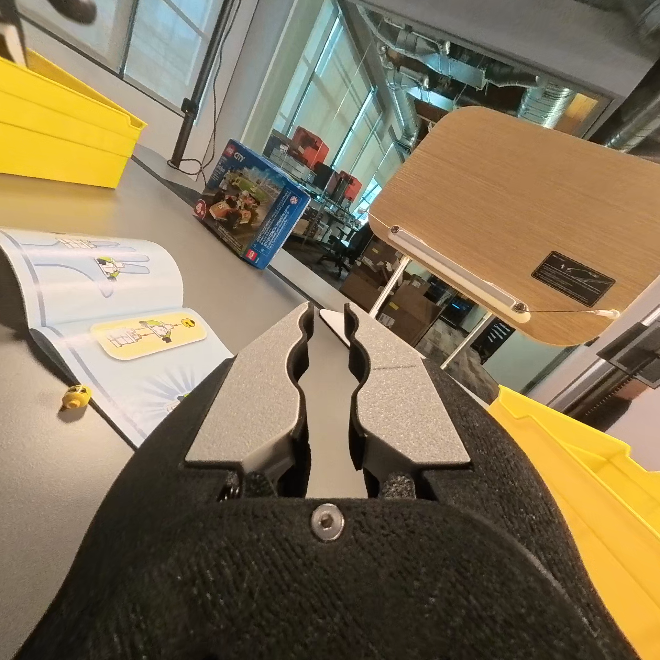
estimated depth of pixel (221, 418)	7.4 cm
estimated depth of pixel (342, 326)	44.8 cm
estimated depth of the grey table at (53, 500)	11.1 cm
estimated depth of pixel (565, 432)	27.1 cm
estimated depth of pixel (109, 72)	223.2 cm
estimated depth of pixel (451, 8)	221.2 cm
